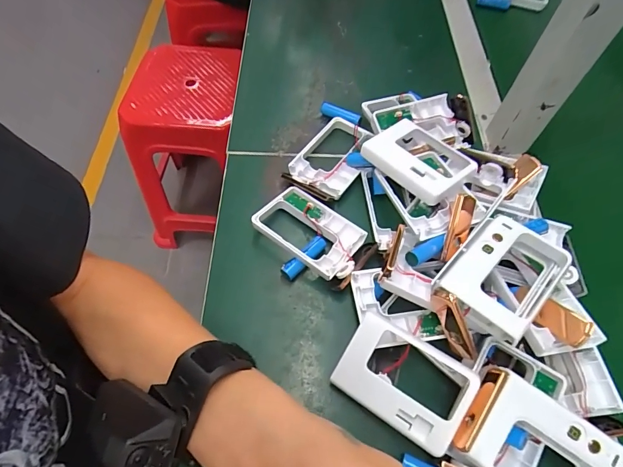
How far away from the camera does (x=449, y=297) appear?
28.4 cm

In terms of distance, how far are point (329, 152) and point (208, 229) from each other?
2.338 ft

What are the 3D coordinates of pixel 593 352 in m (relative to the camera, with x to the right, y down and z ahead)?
(0.235, 0.099, 0.318)

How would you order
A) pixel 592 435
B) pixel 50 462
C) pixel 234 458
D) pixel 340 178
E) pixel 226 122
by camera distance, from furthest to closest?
pixel 226 122, pixel 340 178, pixel 592 435, pixel 50 462, pixel 234 458

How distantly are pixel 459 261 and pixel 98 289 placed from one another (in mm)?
276

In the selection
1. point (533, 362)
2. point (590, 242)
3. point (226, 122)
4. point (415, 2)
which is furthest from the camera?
point (226, 122)

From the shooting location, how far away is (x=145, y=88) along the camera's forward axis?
2.886ft

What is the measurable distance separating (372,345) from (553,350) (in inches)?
5.42

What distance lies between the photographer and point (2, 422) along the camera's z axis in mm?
198

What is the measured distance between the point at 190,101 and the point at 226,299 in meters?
0.66

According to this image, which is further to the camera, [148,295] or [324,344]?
[324,344]

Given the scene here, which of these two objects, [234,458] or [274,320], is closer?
[234,458]

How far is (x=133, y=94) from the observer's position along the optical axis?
84.4cm

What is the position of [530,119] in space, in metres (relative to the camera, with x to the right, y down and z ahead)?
(0.226, -0.118, 0.394)

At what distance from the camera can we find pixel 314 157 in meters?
0.44

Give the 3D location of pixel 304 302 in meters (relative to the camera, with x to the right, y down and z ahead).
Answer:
(-0.007, 0.063, 0.348)

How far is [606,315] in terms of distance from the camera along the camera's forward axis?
699 millimetres

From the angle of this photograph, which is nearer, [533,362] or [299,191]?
[533,362]

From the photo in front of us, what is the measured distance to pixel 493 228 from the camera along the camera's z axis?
315 millimetres

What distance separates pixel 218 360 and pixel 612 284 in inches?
29.65

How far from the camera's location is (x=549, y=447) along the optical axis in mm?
279

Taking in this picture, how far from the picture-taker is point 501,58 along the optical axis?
724 mm

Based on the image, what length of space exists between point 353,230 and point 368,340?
4.53 inches
